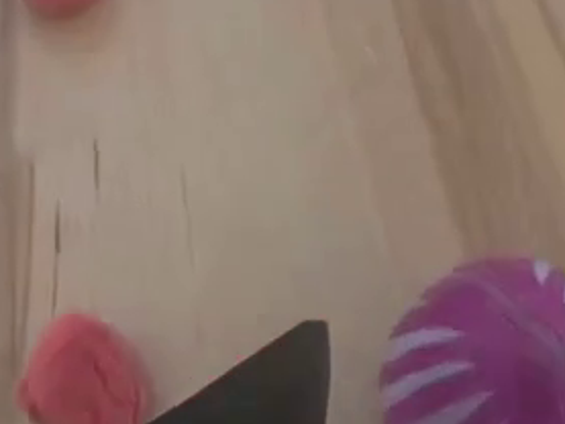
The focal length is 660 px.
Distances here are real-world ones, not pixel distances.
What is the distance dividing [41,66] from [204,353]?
0.102 m

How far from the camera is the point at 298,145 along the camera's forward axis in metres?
0.188

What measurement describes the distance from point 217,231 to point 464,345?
76 mm

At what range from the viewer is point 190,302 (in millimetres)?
169

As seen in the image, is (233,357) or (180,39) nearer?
(233,357)

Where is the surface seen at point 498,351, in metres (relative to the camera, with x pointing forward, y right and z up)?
(0.123, 0.042, -0.027)

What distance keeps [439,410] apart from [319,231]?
0.065 meters

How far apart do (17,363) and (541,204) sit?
5.35 inches

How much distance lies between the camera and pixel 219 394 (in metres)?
0.080

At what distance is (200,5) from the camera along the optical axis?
21.6cm

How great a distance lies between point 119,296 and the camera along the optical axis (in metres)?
0.172

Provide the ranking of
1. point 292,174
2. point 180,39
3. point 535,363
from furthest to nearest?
1. point 180,39
2. point 292,174
3. point 535,363

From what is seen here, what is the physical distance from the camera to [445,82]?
195 millimetres

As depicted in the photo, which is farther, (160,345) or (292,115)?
(292,115)

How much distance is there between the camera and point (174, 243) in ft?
0.582

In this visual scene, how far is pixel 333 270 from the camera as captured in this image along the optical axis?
0.556ft

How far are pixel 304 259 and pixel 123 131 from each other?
6.4 cm

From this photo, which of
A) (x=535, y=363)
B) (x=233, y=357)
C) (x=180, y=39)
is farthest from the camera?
(x=180, y=39)

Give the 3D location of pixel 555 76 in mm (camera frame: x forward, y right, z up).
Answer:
(193, 84, 42)

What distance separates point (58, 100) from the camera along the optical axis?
203mm

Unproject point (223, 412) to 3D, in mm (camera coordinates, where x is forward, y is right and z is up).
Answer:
(74, -6, -22)

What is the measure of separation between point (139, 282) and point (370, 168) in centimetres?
6.7

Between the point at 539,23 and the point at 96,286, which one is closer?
the point at 96,286
